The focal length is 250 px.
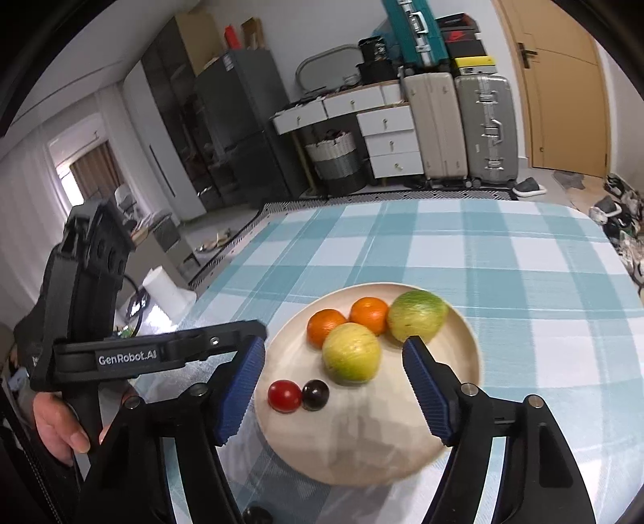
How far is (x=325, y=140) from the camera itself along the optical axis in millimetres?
1570

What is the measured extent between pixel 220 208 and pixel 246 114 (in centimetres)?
130.7

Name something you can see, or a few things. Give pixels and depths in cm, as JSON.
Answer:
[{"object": "red cherry tomato", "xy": [285, 396], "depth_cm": 18.9}, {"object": "yellow fruit", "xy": [350, 353], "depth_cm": 18.5}, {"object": "green-yellow fruit", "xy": [417, 317], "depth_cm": 19.2}, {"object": "dark grape", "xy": [315, 395], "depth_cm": 18.9}, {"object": "cream plate", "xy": [362, 448], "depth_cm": 16.1}]

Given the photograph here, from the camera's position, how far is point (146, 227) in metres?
0.99

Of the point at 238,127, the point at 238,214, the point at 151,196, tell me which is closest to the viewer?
the point at 238,127

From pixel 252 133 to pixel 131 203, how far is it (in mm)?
2726

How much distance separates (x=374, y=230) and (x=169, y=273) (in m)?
1.15

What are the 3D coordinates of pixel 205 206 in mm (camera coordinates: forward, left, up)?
(2652, 1577, 891)

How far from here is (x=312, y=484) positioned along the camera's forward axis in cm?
14.7

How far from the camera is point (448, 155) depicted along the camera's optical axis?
4.233 ft

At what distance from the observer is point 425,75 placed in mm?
986

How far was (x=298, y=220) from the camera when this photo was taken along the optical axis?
1.736 feet

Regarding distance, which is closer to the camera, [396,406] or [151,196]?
[396,406]

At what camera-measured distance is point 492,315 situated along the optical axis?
8.38 inches

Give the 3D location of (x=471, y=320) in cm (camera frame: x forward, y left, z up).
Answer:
(21.9, -13.9, -4.1)

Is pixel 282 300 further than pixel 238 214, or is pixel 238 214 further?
pixel 238 214

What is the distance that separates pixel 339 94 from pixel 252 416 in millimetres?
1710

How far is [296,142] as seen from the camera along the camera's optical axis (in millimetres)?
1733
